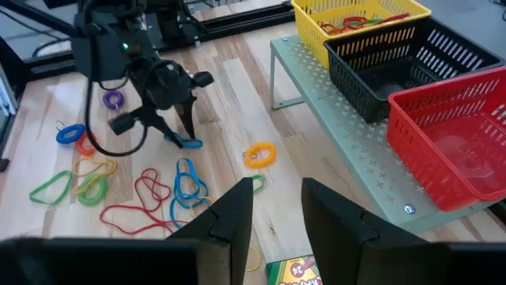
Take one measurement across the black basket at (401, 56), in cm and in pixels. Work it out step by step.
Physical span ≈ 15.4 cm
Opposite edges: (337, 88), (458, 33)
Apparent span = √((458 − 337)² + (88 − 33)²) = 133 px
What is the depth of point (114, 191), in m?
0.415
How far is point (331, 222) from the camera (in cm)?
7.3
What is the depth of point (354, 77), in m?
0.271
